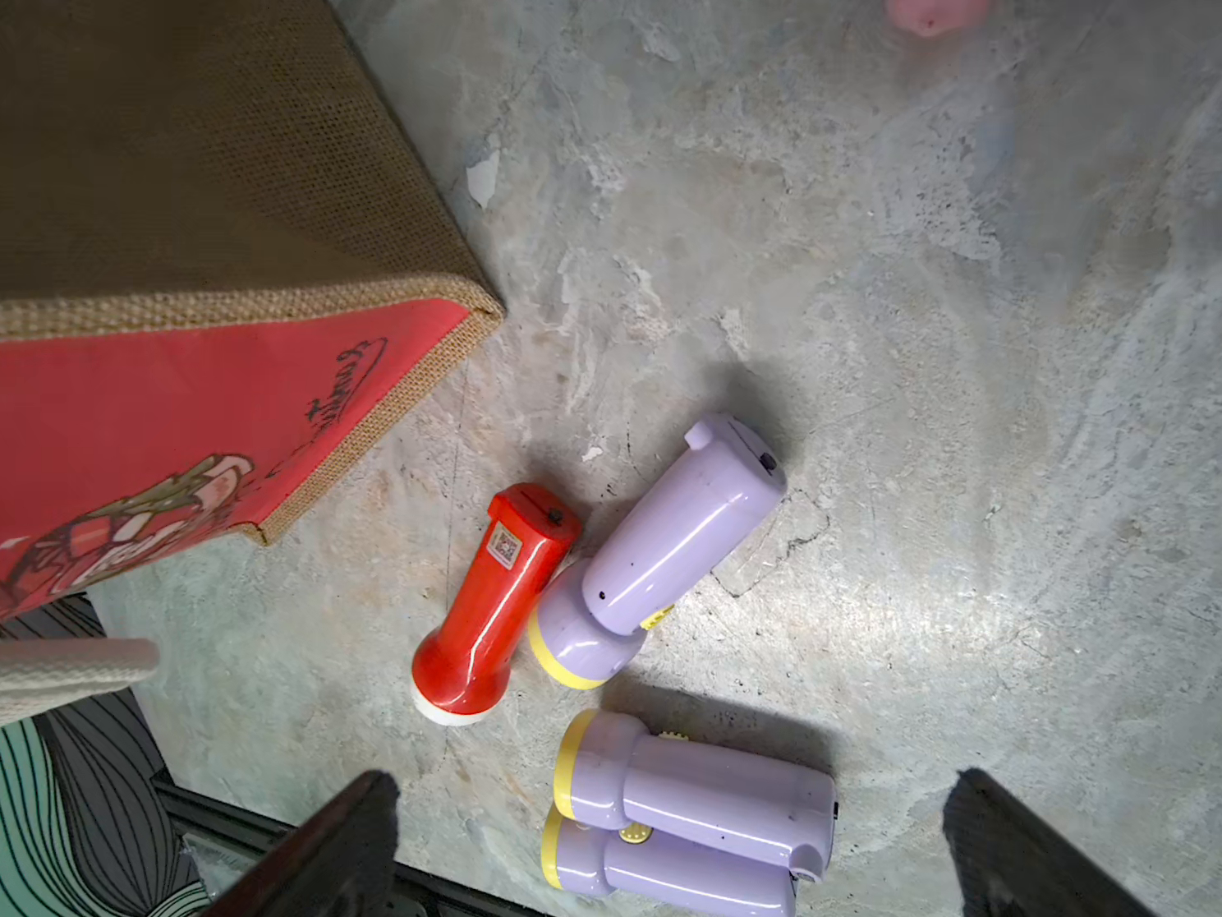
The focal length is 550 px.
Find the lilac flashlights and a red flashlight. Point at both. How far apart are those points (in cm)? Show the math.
Lilac flashlights: at (676, 529), depth: about 19.5 cm
Red flashlight: at (492, 598), depth: about 24.4 cm
Offset in the image plane: about 8.6 cm
Depth offset = 24.4 - 19.5 = 4.9 cm
Distance = sqrt(offset in the image plane^2 + depth offset^2) = sqrt(8.6^2 + 4.9^2) = 9.9 cm
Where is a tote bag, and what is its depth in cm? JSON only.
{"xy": [113, 171], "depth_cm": 14.8}
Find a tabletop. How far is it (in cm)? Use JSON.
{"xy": [1050, 426], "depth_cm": 17.4}
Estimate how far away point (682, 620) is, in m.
0.248
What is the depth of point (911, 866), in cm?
23.8
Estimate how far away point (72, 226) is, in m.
0.132
